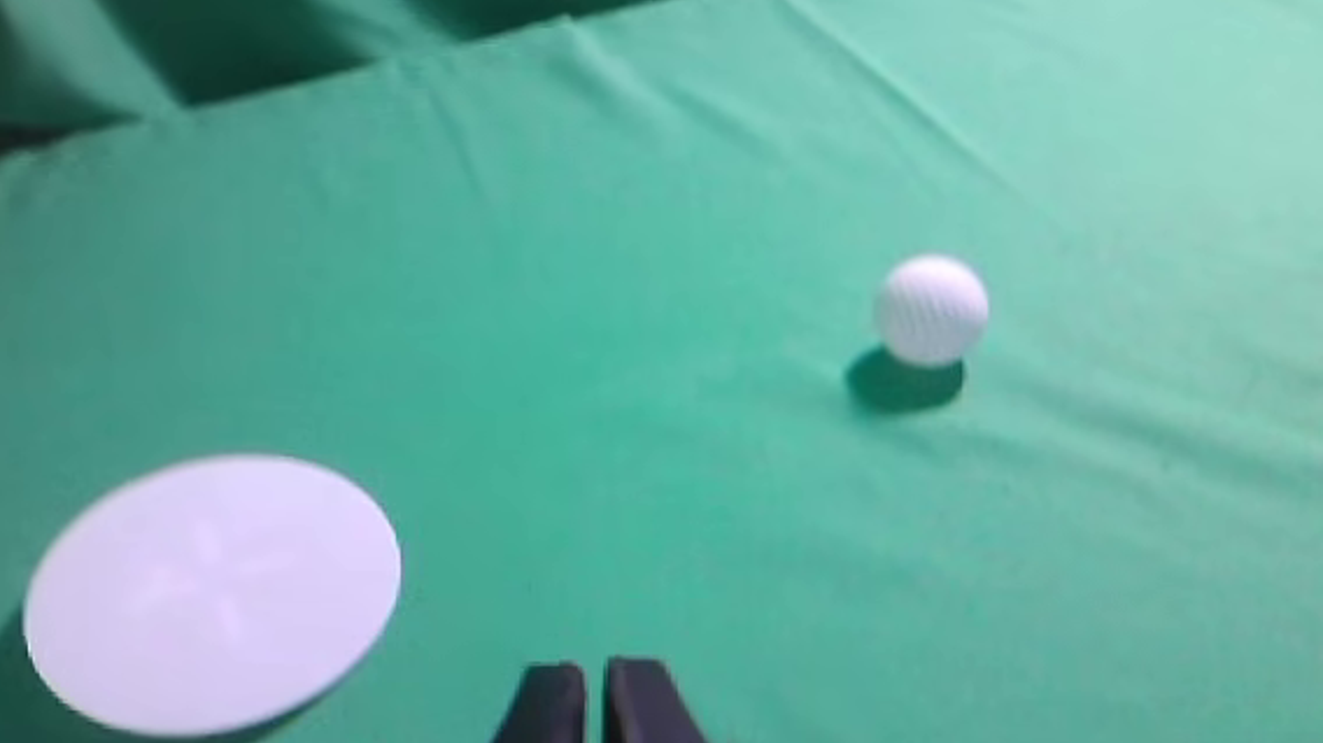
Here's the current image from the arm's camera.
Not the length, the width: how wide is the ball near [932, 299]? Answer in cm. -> ~3.9cm.
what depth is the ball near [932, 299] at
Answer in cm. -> ~41.0cm.
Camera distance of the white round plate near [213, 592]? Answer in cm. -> ~38.2cm.
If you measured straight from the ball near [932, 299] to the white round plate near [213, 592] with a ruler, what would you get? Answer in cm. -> ~26.9cm.
